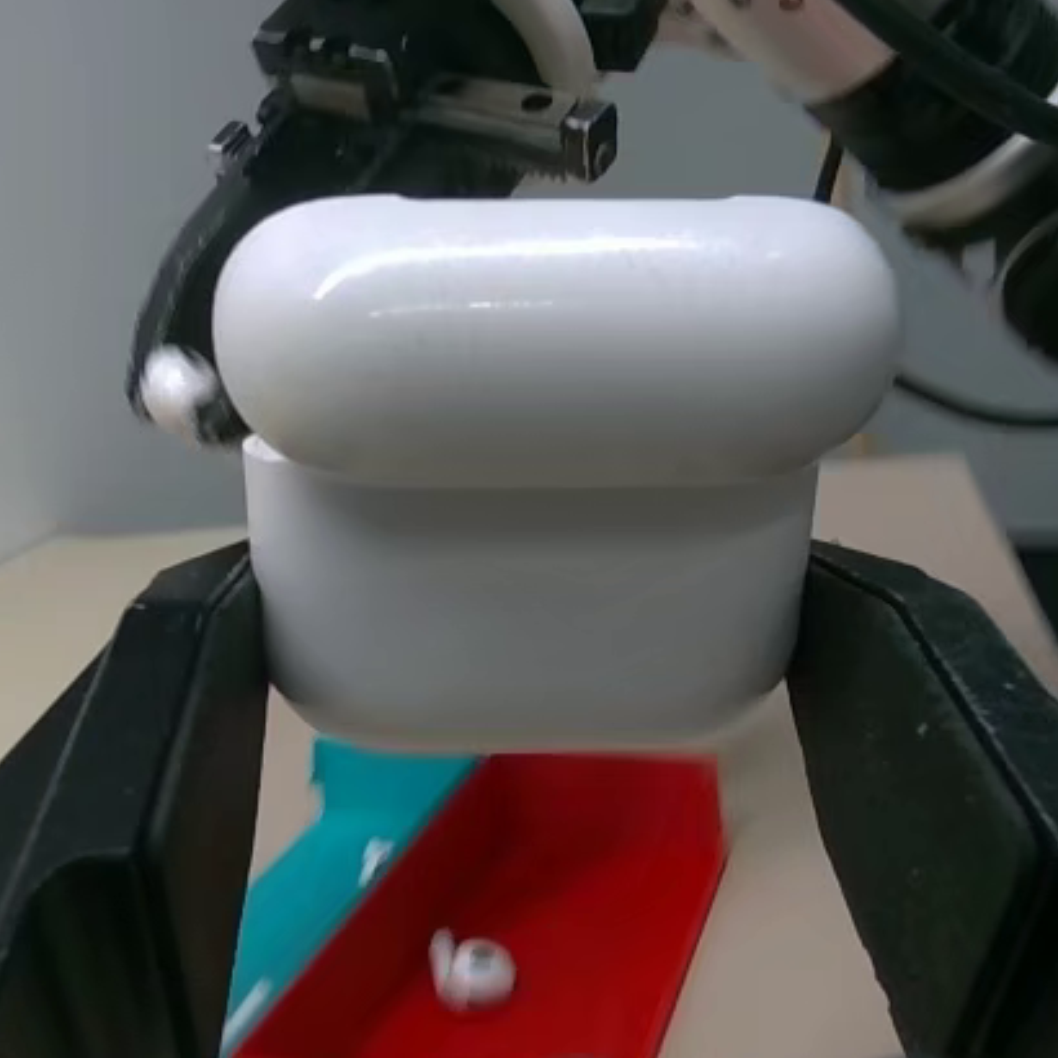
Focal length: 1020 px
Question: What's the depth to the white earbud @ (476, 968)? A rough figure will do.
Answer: About 26 cm.

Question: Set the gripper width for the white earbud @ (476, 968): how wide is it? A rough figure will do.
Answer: About 2 cm.

